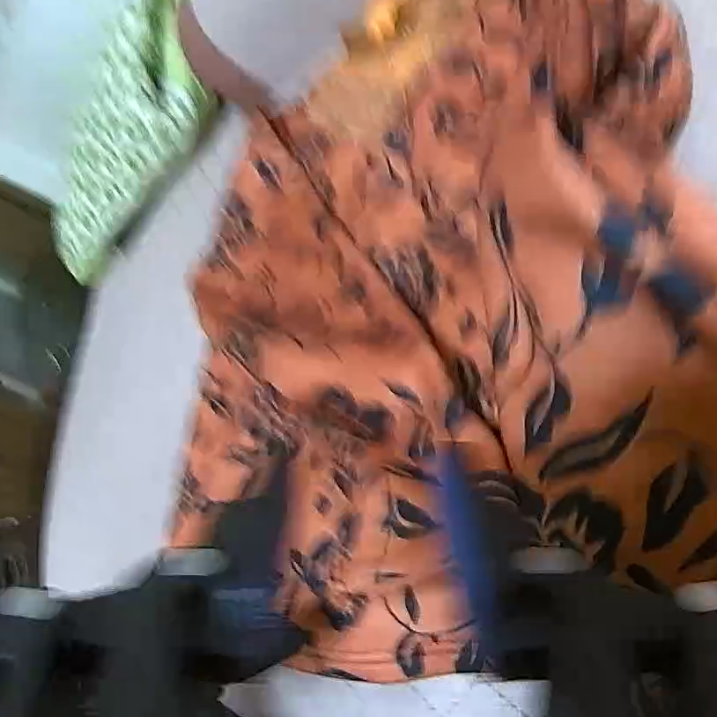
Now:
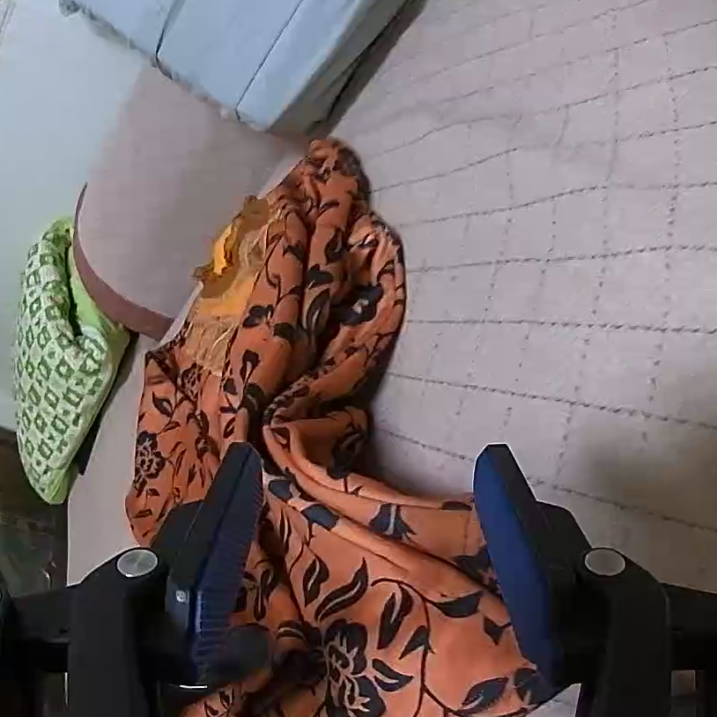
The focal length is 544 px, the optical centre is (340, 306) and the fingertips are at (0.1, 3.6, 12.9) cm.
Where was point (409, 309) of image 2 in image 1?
[697, 102]
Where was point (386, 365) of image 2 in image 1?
[659, 155]
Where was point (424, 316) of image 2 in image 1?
out of view
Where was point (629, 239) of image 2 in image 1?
out of view
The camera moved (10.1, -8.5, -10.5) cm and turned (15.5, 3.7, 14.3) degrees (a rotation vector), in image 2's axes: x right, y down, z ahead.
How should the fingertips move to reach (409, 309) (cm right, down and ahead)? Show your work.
In image 1: (697, 102)
Lens distortion: too large to triangulate
Depth by eye ≈ 36.3 cm
Right of the camera = (x - centre x) * depth / focal length = (409 - 340) * 36.3 / 544 = 4.6 cm
Down from the camera = (y - centre y) * depth / focal length = (309 - 306) * 36.3 / 544 = 0.2 cm
From the fingertips = (right, down, depth) - fingertips = (4.6, 0.2, 36.3) - (0.1, 3.6, 12.9) = (4.5, -3.4, 23.4) cm
Would closing now pinch that exact spot? no
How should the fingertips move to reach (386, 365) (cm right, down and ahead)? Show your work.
In image 1: (659, 155)
Lens distortion: too large to triangulate
Depth by eye ≈ 36.4 cm
Right of the camera = (x - centre x) * depth / focal length = (386 - 340) * 36.4 / 544 = 3.1 cm
Down from the camera = (y - centre y) * depth / focal length = (365 - 306) * 36.4 / 544 = 3.9 cm
From the fingertips = (right, down, depth) - fingertips = (3.1, 3.9, 36.4) - (0.1, 3.6, 12.9) = (3.0, 0.3, 23.5) cm
Would closing now pinch that exact spot? no
